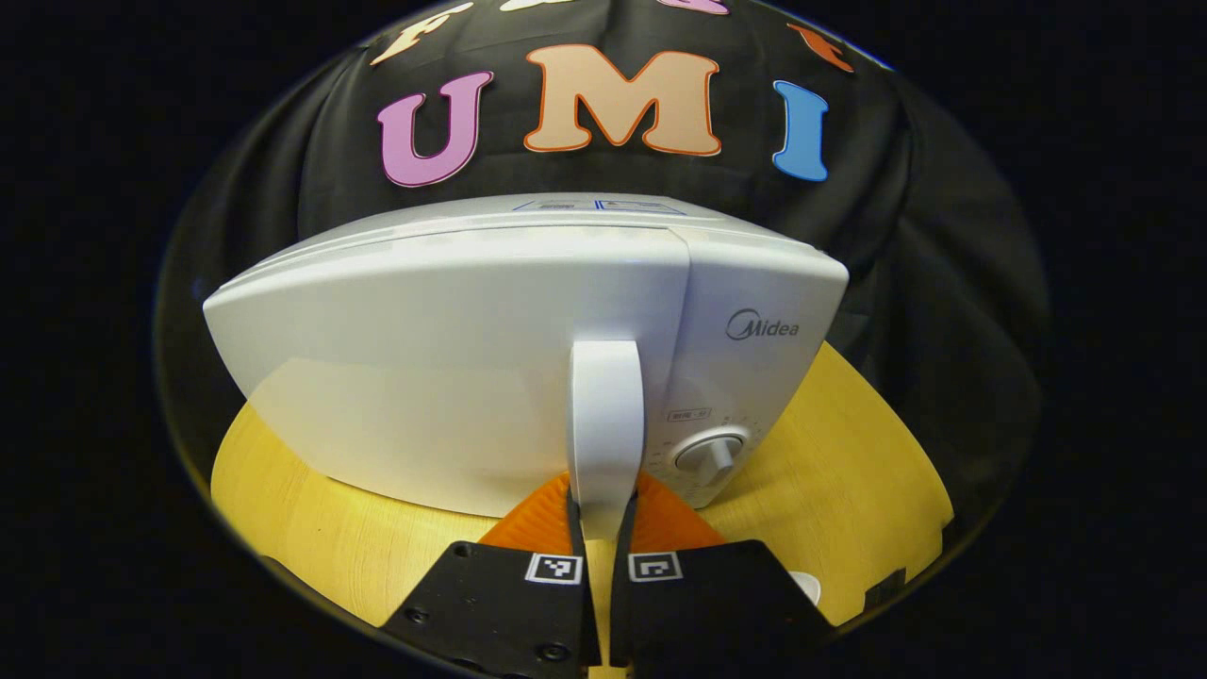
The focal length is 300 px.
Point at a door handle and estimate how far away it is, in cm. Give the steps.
Location: (605, 415)
Opposite edges: (568, 440), (644, 440)
Size in pixels = 644 - 568 = 76 px
Real size: about 2.1 cm
Distance = focal length * real size / size in pixels = 300 * 2.1 / 76 = 8.3 cm
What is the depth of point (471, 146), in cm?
42.5
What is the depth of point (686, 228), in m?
0.090
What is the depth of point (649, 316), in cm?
8.3
